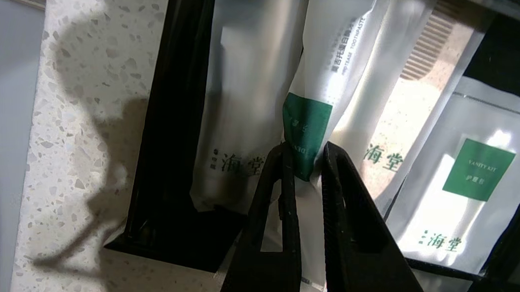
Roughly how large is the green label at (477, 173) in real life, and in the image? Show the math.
True size ≈ 2.8 cm
Edges: (467, 197), (490, 146)
Size in pixels = √((490 − 467)² + (197 − 146)²) = 56 px
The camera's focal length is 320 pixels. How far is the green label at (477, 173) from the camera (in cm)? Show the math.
Depth = focal length × true size ÷ size in pixels = 320 × 2.8 ÷ 56 = 16.0 cm
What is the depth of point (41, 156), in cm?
16.2
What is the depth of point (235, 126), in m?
0.139
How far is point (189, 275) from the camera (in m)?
0.190
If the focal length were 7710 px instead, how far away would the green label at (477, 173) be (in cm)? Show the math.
Depth = focal length × true size ÷ size in pixels = 7710 × 2.8 ÷ 56 = 385.5 cm
